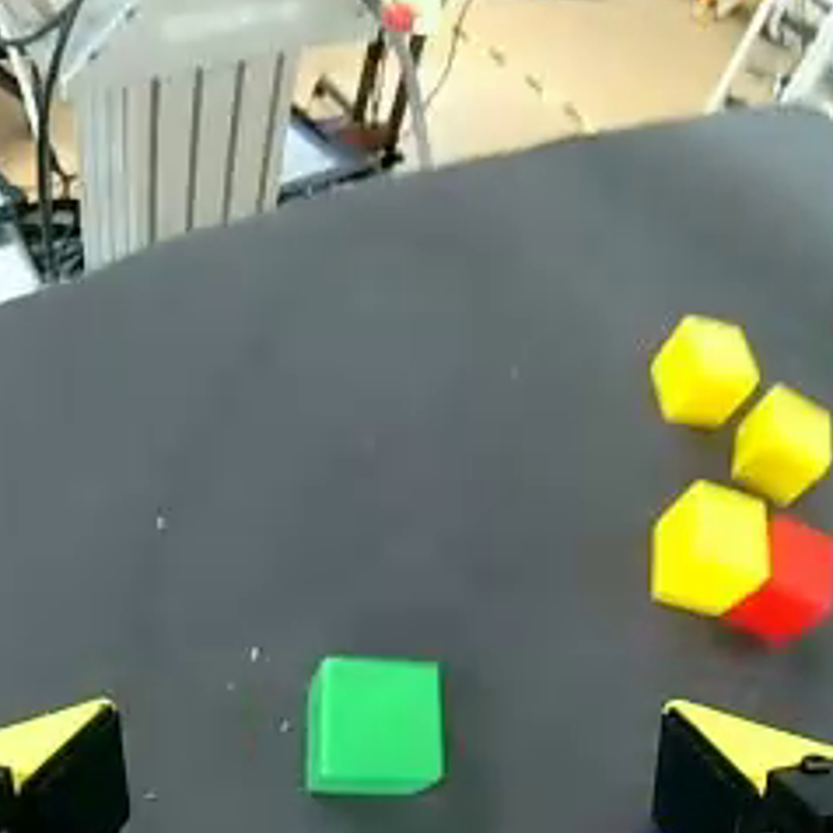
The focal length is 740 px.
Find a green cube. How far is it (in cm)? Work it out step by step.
Location: (376, 708)
Endpoints: (309, 726), (439, 726)
Size in the image = 439 - 309 = 130 px
True size ≈ 3.1 cm
Distance = focal length · true size / size in the image = 740 · 3.1 / 130 = 17.6 cm
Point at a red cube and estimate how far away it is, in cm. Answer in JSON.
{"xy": [796, 600], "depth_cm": 22.6}
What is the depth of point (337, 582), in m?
0.22
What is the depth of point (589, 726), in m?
0.21
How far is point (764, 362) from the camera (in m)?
0.34
